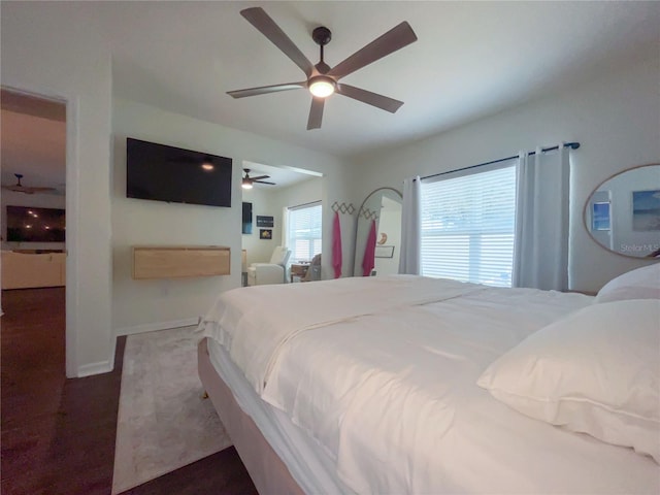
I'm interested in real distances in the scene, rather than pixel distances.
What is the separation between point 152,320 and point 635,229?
470 cm

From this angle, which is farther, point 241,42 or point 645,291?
point 241,42

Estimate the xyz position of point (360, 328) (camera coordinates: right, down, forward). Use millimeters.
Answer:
(112, 299, 985)

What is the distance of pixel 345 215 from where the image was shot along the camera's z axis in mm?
4633

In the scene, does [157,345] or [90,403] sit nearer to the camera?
[90,403]

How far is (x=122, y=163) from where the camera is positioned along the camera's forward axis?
2881mm

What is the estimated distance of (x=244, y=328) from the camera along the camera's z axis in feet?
3.78

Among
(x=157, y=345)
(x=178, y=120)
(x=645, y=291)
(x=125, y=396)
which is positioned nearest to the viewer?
(x=645, y=291)

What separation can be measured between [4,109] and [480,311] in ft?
14.1

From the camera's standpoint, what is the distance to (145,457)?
1.28m

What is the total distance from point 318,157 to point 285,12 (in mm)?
2576

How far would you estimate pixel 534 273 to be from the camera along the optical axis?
252cm

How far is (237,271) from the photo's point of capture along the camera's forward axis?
3604 millimetres

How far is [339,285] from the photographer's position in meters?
1.88

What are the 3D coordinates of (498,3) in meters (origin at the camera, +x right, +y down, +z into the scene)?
(1.04, -1.50, 1.64)

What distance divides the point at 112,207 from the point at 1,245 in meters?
5.79

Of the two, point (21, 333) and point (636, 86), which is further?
point (21, 333)

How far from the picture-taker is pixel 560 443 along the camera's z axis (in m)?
0.46

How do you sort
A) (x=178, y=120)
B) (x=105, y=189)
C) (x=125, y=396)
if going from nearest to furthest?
(x=125, y=396) → (x=105, y=189) → (x=178, y=120)

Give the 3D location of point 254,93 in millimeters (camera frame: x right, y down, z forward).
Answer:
(-572, -1163, 2012)

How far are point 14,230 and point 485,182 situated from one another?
9.32 m

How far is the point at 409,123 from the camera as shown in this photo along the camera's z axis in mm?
3195

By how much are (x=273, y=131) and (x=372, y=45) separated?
7.29 ft
